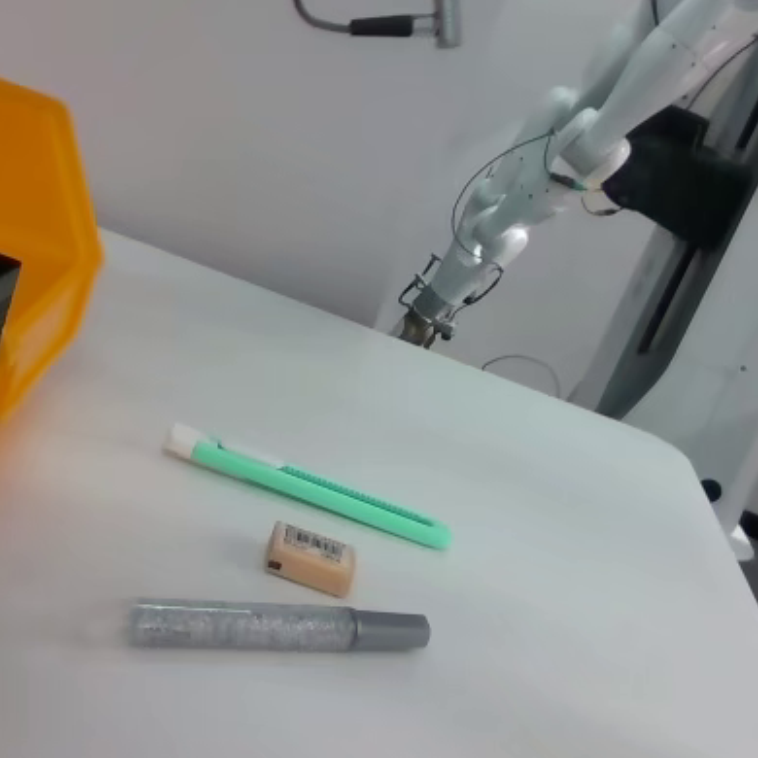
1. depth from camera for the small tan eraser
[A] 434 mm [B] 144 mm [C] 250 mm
A
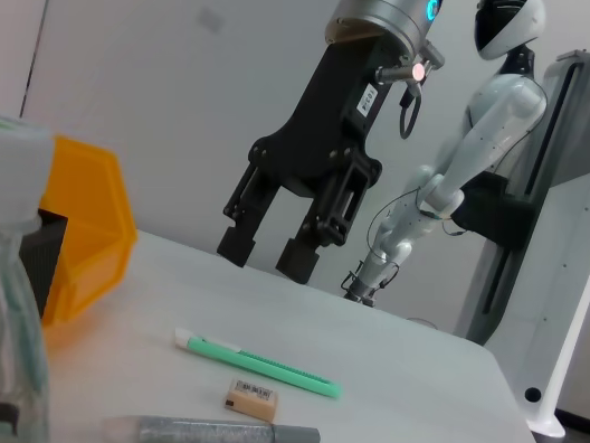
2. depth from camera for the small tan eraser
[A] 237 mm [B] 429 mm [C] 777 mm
B
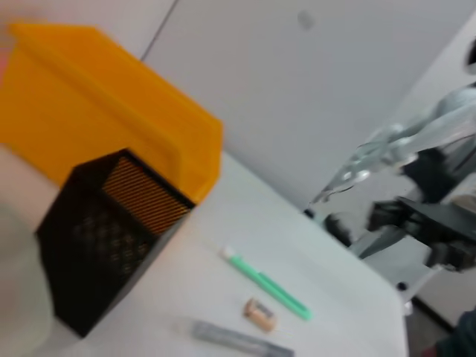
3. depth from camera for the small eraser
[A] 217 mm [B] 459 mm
B
